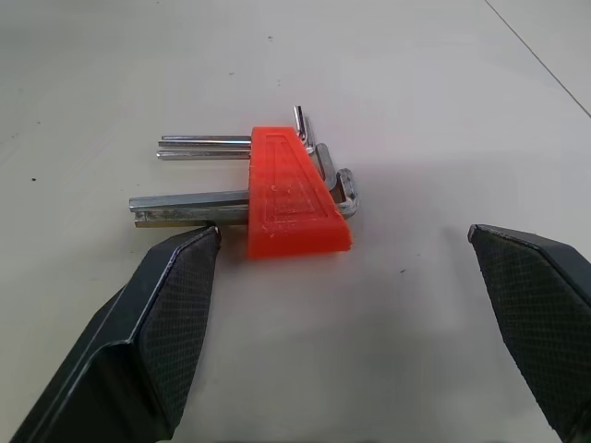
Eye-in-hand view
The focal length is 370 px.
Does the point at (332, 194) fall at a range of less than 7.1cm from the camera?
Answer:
no
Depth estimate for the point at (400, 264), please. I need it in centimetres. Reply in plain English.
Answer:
It's about 10.8cm away.
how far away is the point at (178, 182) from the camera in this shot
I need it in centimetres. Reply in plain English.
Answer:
Approximately 11.4cm.
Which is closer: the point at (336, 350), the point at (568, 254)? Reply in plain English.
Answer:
The point at (568, 254) is closer.
